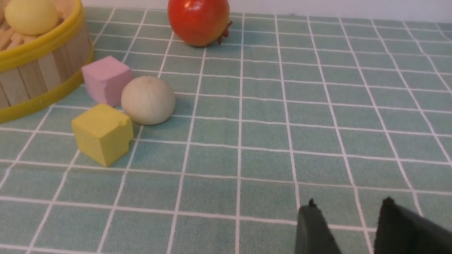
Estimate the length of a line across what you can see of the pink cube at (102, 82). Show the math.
Actual span ≈ 4.8 cm
Endpoints: (94, 99), (115, 58)
Span in pixels = √((115 − 94)² + (99 − 58)²) = 46 px
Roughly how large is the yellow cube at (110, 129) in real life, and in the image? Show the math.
Actual span ≈ 5.6 cm
Endpoints: (79, 150), (129, 117)
Span in pixels = √((129 − 79)² + (150 − 117)²) = 60 px
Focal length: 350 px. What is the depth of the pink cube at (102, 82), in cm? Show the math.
Distance from the camera = focal length × actual span / span in pixels = 350 × 4.8 / 46 = 36.5 cm
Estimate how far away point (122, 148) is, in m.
0.31
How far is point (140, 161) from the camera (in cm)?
31.6
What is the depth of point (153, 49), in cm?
46.4
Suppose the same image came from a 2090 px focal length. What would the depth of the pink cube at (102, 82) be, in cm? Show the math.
Distance from the camera = focal length × actual span / span in pixels = 2090 × 4.8 / 46 = 218.1 cm
